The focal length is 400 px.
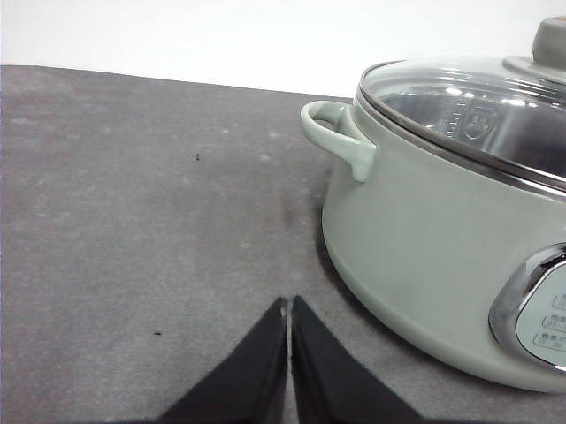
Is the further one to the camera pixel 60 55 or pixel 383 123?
pixel 60 55

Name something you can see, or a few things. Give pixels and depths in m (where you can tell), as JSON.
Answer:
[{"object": "grey table", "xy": [133, 221], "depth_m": 0.343}, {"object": "glass lid", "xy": [469, 102]}, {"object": "steamer", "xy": [442, 230], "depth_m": 0.204}]

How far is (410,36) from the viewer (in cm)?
71.2

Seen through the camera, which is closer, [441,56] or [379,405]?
[379,405]

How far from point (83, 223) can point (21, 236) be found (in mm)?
43

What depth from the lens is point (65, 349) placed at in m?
0.232

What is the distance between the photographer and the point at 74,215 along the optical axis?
1.109 ft

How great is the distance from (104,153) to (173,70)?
0.997 ft

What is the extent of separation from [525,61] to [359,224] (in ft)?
0.466

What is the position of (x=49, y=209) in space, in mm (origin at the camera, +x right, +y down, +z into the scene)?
(-206, -1, 341)

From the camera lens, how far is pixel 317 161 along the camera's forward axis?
0.498m

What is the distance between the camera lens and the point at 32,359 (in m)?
0.224

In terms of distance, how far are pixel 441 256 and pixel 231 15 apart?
0.587 metres

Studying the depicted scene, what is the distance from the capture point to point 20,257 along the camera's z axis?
289 mm

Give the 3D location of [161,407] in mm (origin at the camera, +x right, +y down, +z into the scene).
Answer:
(-70, 103, 212)

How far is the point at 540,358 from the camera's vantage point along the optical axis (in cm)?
20.1

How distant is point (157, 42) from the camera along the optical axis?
0.659m

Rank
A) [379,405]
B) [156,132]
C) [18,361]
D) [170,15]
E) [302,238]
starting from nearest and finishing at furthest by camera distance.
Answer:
[379,405] → [18,361] → [302,238] → [156,132] → [170,15]
